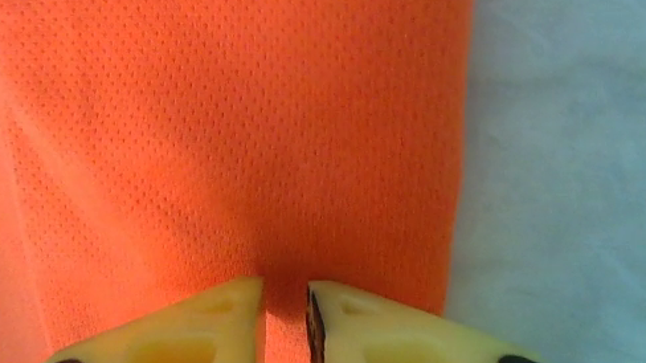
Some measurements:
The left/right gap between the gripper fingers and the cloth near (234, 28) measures 9 millimeters left.
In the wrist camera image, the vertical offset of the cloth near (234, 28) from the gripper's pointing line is 48 millimeters up.
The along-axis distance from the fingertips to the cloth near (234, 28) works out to 11 millimeters.
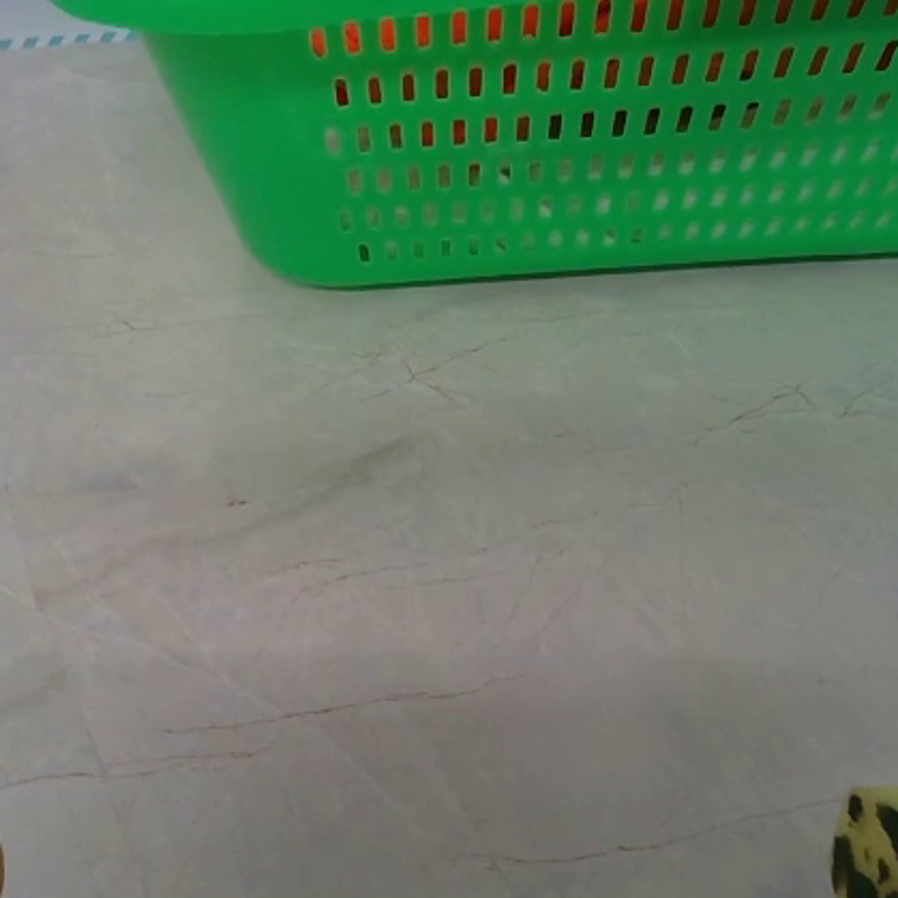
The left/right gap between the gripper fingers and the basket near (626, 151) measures 51 millimeters right.
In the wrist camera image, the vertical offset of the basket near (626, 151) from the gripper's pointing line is 63 millimeters up.
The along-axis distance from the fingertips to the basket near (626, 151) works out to 150 millimeters.
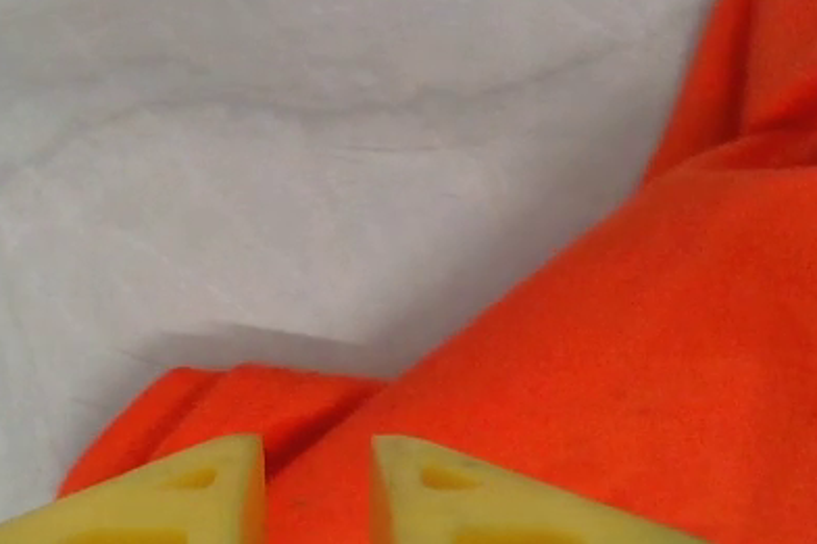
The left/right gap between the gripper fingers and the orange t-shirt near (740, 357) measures 109 millimeters right.
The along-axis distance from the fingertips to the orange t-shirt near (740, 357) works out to 97 millimeters.
